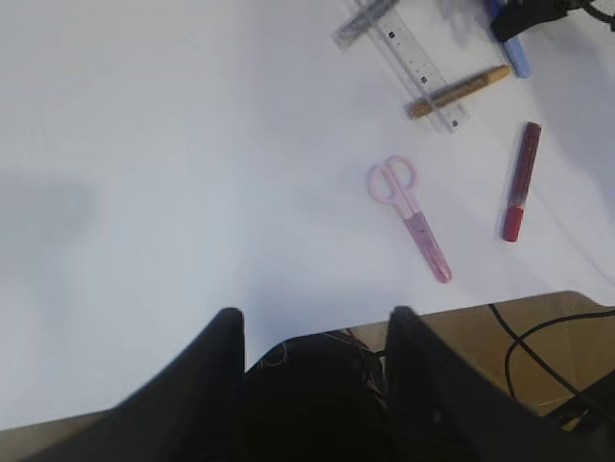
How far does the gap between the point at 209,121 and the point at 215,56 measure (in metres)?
0.06

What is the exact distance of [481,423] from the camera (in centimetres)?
7.0

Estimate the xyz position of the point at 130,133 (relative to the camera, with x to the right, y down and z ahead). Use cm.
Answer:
(-13.2, -6.1, 35.2)

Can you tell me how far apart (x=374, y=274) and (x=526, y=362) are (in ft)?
4.20

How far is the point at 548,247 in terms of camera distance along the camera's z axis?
1.594 ft

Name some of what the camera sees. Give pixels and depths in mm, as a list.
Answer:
- white bench [144, 144]: 354 mm
- red glue pen [520, 179]: 477 mm
- gold pen [457, 90]: 455 mm
- ruler [420, 65]: 454 mm

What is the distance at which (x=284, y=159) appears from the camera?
393 mm

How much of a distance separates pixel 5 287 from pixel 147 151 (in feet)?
0.42

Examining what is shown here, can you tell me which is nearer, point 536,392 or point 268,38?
point 268,38

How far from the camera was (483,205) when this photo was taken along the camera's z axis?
1.519 ft

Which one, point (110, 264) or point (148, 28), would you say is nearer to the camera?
point (110, 264)

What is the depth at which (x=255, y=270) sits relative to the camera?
37.2cm

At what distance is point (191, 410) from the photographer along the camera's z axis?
0.244ft

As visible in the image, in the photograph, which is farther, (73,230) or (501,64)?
(501,64)

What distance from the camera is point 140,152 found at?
1.156 ft

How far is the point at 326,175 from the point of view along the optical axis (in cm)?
40.5

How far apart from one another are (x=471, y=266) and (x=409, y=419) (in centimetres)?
37.4

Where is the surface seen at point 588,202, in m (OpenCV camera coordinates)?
(0.303, -0.014, 0.515)
